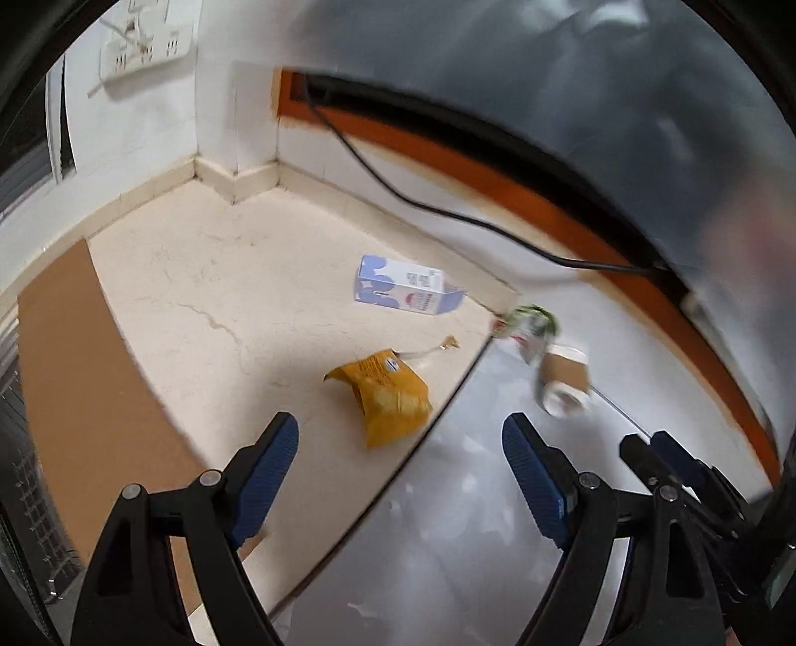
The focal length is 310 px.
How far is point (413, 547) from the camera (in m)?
0.18
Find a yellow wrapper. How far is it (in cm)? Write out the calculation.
Position in the image: (386, 393)
Edges: (361, 358), (409, 436)
Size in pixels = sqrt((409 - 361)^2 + (436 - 358)^2) = 92 px
Actual size ≈ 6.7 cm
Distance = focal length * actual size / size in pixels = 310 * 6.7 / 92 = 22.6 cm
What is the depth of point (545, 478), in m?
0.07
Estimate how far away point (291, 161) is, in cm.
38.1
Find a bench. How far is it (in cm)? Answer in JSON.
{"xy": [224, 298], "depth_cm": 27.3}
